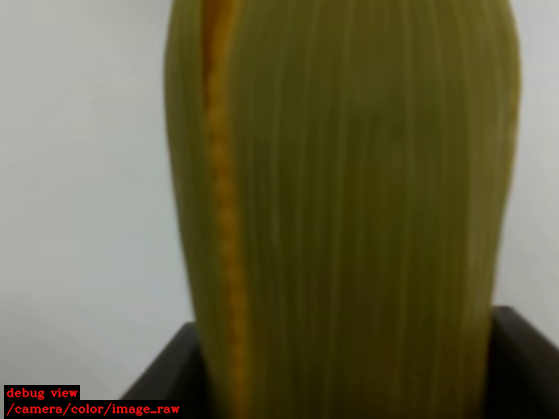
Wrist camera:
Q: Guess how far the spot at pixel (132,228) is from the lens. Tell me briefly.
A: Roughly 12.4 inches.
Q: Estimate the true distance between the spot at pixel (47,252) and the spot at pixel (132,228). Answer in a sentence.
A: They're about 1.9 inches apart.
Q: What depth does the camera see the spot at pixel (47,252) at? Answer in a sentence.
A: I'd estimate 13.0 inches.
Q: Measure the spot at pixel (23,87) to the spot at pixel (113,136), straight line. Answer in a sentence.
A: I get 2.0 inches.
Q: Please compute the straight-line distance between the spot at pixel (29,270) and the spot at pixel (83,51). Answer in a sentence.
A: It's about 4.4 inches.
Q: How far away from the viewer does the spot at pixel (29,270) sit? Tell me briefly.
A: Around 13.1 inches.
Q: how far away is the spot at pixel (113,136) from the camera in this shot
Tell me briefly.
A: Approximately 12.3 inches.
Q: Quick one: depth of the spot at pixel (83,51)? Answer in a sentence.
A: The spot at pixel (83,51) sits about 12.2 inches away.
